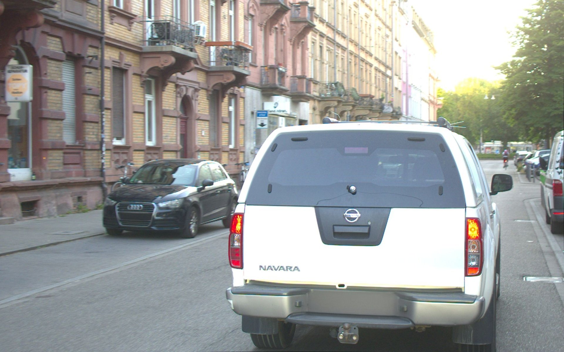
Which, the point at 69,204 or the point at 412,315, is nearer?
the point at 412,315

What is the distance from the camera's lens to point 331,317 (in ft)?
21.6

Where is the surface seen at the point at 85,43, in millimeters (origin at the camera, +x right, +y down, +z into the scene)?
(-4744, -3137, 24561)

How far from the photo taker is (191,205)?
18.2 metres

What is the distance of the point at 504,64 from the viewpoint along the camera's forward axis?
69.1 meters

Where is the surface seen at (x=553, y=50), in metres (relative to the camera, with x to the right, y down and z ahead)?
(18.14, -8.07, 66.73)

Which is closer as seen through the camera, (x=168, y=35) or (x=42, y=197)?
(x=42, y=197)

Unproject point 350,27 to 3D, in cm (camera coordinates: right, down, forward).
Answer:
(457, -932, 6506)

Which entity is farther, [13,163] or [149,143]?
[149,143]

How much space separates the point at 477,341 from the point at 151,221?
1177cm

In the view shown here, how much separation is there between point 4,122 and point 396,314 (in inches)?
618

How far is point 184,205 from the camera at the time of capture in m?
18.0

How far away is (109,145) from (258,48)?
12140 mm

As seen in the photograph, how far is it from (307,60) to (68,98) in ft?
90.9

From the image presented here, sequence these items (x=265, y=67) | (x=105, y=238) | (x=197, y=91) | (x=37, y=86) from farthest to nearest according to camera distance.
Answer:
(x=265, y=67) > (x=197, y=91) > (x=37, y=86) > (x=105, y=238)

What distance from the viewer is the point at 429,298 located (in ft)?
21.1

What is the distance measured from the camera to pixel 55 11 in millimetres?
22453

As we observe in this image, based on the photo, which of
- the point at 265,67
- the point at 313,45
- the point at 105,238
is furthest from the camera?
the point at 313,45

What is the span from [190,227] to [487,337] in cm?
1175

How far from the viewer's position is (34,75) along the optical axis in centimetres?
2061

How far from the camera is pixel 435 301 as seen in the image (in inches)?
254

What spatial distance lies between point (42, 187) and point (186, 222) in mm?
5340

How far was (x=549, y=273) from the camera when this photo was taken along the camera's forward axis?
519 inches
